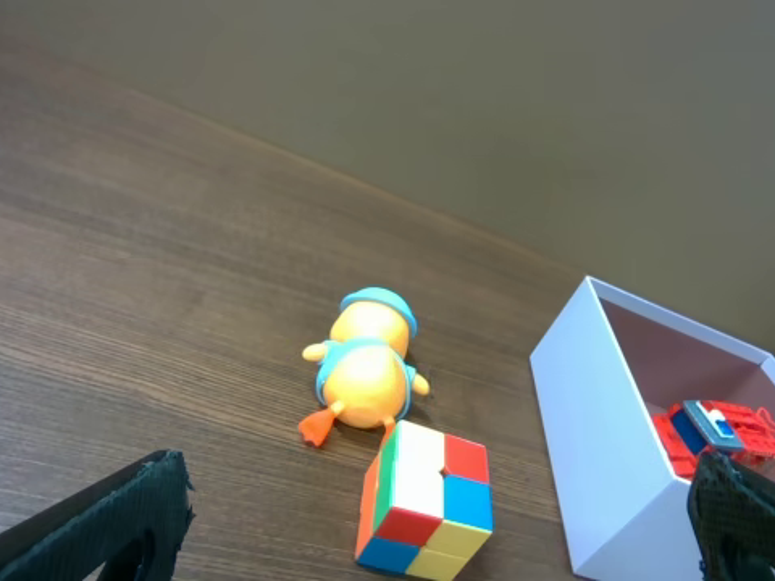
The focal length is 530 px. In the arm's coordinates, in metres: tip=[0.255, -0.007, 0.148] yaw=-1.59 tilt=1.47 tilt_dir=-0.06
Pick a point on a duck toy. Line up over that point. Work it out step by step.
Duck toy: pixel (364, 370)
Where the gripper would land: below the picture
Offset right in the picture ≈ 0.007 m
Offset up in the picture ≈ 0.161 m
Picture right, in the arm's axes = (cos(yaw), sin(yaw)) = (cos(-1.59), sin(-1.59)) = (-0.019, -1.000)
Picture up, in the arm's axes = (-sin(yaw), cos(yaw)) = (1.000, -0.019)
Move = offset right × picture right + offset up × picture up = 0.007 × (-0.019, -1.000) + 0.161 × (1.000, -0.019) = (0.161, -0.010) m
Target = tip + move = (0.255, -0.007) + (0.161, -0.010) = (0.416, -0.017) m
Distance to move = √(0.161² + (-0.010)²) = 0.161 m
Already lined up (within 0.02 m)? 0.161 ≥ 0.02, so no
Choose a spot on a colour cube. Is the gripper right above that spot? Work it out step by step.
Colour cube: pixel (428, 501)
Where the gripper would land: below the picture
Offset right in the picture ≈ 0.045 m
Offset up in the picture ≈ 0.083 m
Picture right, in the arm's axes = (cos(yaw), sin(yaw)) = (cos(-1.59), sin(-1.59)) = (-0.019, -1.000)
Picture up, in the arm's axes = (-sin(yaw), cos(yaw)) = (1.000, -0.019)
Move = offset right × picture right + offset up × picture up = 0.045 × (-0.019, -1.000) + 0.083 × (1.000, -0.019) = (0.082, -0.047) m
Target = tip + move = (0.255, -0.007) + (0.082, -0.047) = (0.337, -0.054) m
Distance to move = √(0.082² + (-0.047)²) = 0.095 m
Lined up (within 0.02 m)? 0.095 ≥ 0.02, so no
